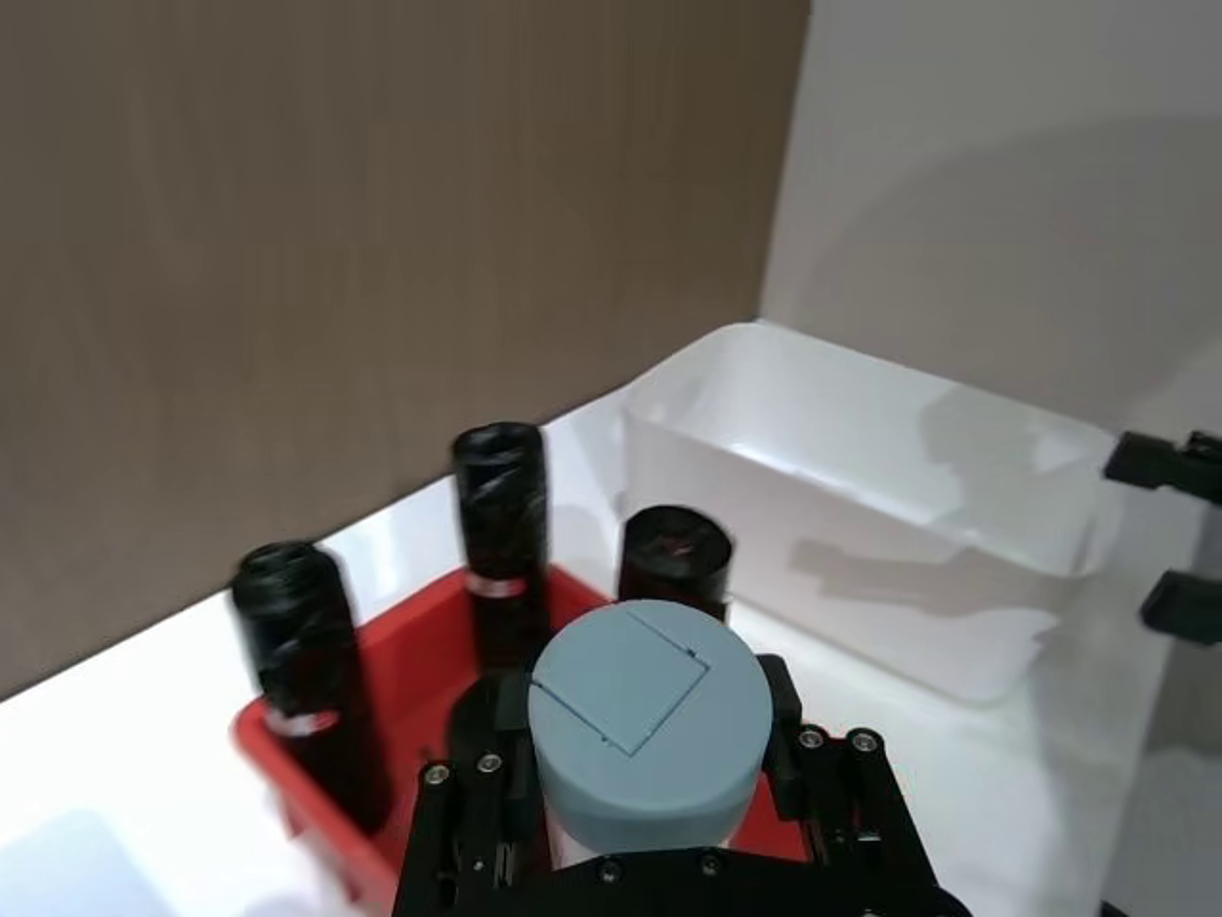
Q1. How much is the width of the white box? [millimetres]
A1. Approximately 268 mm.

Q2. Can you measure the white box located at (969, 568) to the black bottle located at (294, 616)? [millimetres]
A2. Estimated: 324 mm.

Q3. Which is further into the scene, the black bottle located at (294, 616) or the white box?
A3. Looks like the white box.

